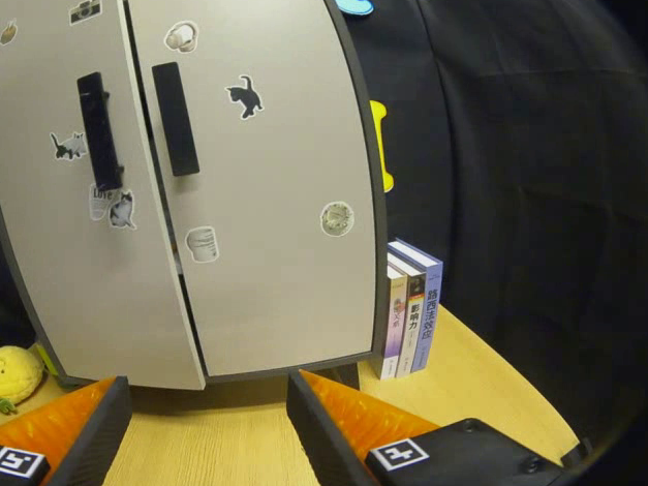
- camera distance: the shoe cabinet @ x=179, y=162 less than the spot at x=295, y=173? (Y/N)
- Y
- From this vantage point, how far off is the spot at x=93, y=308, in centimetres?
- 35.4 centimetres
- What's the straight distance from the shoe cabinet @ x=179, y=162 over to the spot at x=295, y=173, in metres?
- 0.135 metres
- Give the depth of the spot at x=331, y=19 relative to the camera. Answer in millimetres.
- 345 millimetres
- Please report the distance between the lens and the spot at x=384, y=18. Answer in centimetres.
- 85.4 centimetres
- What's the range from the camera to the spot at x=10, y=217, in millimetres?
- 301 millimetres
